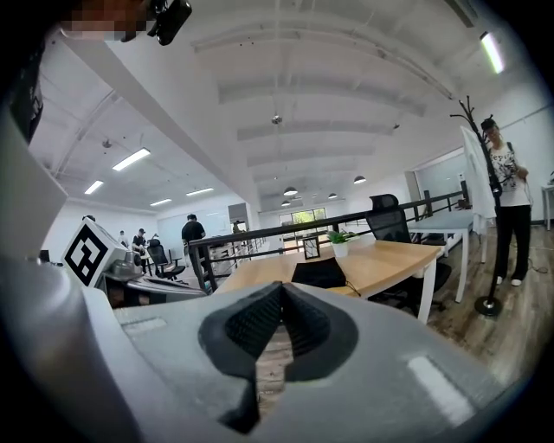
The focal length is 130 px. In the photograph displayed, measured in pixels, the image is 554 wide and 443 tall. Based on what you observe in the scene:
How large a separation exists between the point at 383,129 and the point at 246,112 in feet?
14.82

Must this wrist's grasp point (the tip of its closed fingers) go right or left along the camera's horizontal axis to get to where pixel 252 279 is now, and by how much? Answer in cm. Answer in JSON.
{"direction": "left", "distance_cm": 15.2}

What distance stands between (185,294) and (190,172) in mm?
5149

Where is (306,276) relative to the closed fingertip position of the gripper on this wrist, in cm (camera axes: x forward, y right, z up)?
(49.1, 13.3, -23.6)

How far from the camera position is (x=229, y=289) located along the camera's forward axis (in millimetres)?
579

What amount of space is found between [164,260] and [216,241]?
7.525 feet

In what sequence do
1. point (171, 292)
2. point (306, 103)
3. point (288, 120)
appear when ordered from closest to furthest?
point (171, 292) → point (306, 103) → point (288, 120)

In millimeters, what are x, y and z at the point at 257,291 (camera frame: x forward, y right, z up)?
(84, -17, -52)

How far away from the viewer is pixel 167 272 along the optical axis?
6.456 ft

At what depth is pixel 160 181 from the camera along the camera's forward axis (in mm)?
3818

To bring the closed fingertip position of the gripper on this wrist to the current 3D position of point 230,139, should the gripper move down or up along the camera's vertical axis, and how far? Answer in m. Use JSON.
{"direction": "up", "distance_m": 1.975}

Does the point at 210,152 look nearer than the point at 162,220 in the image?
Yes

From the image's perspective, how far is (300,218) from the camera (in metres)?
6.94

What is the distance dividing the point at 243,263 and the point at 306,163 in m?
5.05

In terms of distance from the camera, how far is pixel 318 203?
23.199 feet

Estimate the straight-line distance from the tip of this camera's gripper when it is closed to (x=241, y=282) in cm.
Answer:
66.6

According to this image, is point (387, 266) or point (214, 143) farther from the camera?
point (214, 143)

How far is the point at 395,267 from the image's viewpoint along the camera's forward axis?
0.44 meters

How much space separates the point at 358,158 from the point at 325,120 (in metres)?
3.13

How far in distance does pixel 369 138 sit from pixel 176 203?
835.2cm

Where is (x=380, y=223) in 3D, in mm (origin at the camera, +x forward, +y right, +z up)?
(1052, 930, -62)

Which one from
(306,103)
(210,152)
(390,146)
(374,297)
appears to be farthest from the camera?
(390,146)

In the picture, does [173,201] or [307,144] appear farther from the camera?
[173,201]

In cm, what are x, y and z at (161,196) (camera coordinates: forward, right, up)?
(452.7, -523.8, 88.9)

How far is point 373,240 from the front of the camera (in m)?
1.00

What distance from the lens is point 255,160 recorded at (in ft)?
15.12

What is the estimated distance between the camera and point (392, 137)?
11.937ft
